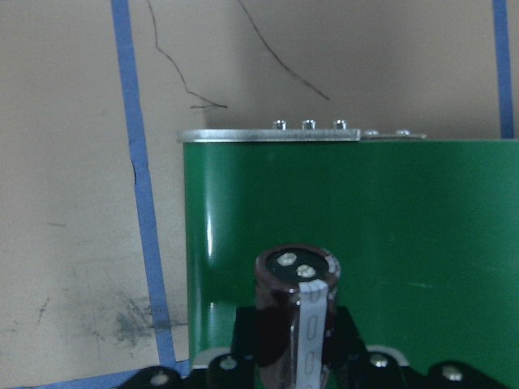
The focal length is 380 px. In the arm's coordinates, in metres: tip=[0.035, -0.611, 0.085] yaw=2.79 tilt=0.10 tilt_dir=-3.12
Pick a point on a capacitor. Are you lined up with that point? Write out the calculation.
Capacitor: at (296, 275)
Spot straight below the gripper: (290, 330)
Error right in the picture ≈ -0.002 m
Error up in the picture ≈ 0.030 m
Picture right, in the arm's axes = (cos(yaw), sin(yaw)) = (cos(2.79), sin(2.79)) = (-0.939, 0.344)
Picture up, in the arm's axes = (-sin(yaw), cos(yaw)) = (-0.344, -0.939)
Move = error right × picture right + error up × picture up = -0.002 × (-0.939, 0.344) + 0.030 × (-0.344, -0.939) = (-0.008, -0.029) m
Target = tip + move = (0.035, -0.611) + (-0.008, -0.029) = (0.027, -0.640) m
Distance to move = √((-0.008)² + (-0.029)²) = 0.030 m
Lined up (within 0.02 m)? 0.030 ≥ 0.02, so no
